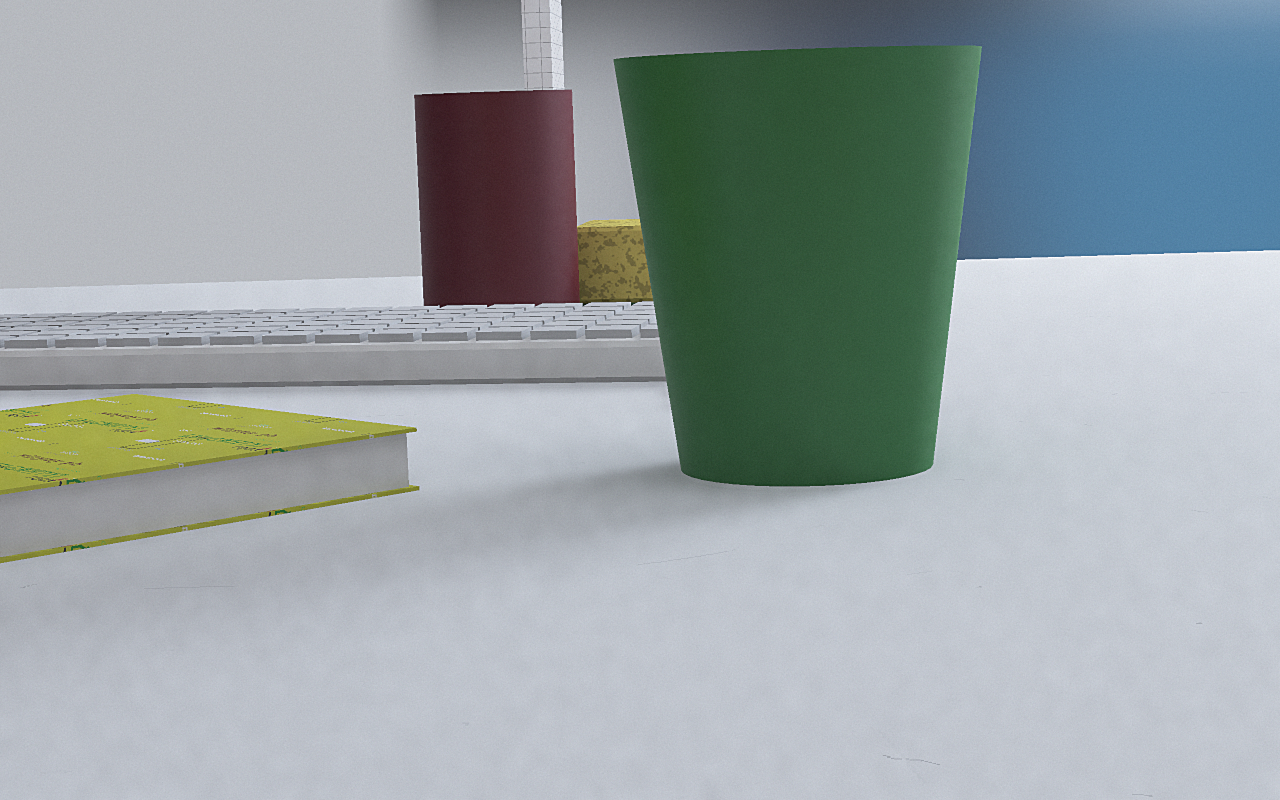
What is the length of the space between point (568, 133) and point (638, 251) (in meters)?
0.068

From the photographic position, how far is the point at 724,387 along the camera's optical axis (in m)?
0.551

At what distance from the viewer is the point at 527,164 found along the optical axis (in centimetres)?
96.1

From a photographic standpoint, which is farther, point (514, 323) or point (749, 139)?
point (514, 323)

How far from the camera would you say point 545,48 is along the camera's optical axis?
278.5 centimetres

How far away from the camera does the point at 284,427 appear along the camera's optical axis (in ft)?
1.868

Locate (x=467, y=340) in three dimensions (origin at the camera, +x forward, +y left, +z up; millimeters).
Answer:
(789, 59, 20)

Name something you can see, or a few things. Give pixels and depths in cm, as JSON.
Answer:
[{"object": "mug", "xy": [497, 197], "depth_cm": 95.9}]

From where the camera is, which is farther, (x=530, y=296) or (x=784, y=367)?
(x=530, y=296)

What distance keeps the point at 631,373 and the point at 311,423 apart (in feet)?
0.696

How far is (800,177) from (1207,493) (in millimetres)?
117

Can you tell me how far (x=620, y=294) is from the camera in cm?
102.0

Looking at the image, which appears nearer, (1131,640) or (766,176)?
(1131,640)

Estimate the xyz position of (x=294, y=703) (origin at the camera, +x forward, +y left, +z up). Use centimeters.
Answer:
(36.1, 5.4, -4.7)

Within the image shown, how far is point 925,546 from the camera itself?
18.53 inches

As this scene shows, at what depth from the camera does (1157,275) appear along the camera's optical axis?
1152 mm

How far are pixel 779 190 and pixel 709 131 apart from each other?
0.021 metres

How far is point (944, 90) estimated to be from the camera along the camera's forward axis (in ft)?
1.773
